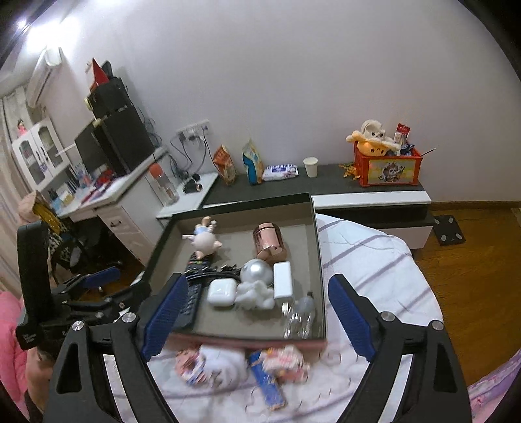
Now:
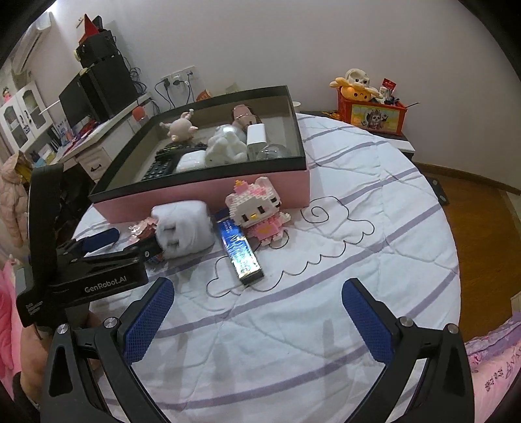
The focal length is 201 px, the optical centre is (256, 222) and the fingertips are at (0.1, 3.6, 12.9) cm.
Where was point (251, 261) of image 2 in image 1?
[278, 399]
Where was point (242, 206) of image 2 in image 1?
[273, 367]
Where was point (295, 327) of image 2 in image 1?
out of view
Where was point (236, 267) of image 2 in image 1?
[267, 401]
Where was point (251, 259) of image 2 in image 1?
[279, 397]
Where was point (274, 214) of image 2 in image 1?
[298, 370]
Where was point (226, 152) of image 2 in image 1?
[256, 302]
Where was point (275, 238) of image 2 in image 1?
[297, 380]
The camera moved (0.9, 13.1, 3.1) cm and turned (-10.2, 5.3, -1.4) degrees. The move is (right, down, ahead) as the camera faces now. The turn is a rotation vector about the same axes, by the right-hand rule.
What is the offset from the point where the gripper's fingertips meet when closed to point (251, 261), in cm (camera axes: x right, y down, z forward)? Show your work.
In image 1: (278, 399)
Lens distortion: too large to triangulate
Depth ≈ 15.7 cm
Right of the camera = (x - centre x) × depth / focal length = (251 - 256) × 15.7 / 201 = -0.4 cm
Down from the camera = (y - centre y) × depth / focal length = (261 - 222) × 15.7 / 201 = 3.0 cm
From the fingertips = (right, down, depth) - fingertips = (-0.4, 3.0, 15.7) - (0.1, 3.6, 12.9) = (-0.5, -0.6, 2.8) cm
Would closing now pinch that exact spot? no
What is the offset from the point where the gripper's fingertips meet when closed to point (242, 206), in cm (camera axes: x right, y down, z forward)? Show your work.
In image 1: (273, 367)
Lens distortion: too large to triangulate
Depth ≈ 16.1 cm
Right of the camera = (x - centre x) × depth / focal length = (242 - 256) × 16.1 / 201 = -1.1 cm
Down from the camera = (y - centre y) × depth / focal length = (206 - 222) × 16.1 / 201 = -1.3 cm
From the fingertips = (right, down, depth) - fingertips = (-1.1, -1.3, 16.1) - (0.1, 3.6, 12.9) = (-1.2, -4.9, 3.2) cm
Would closing now pinch that exact spot? no
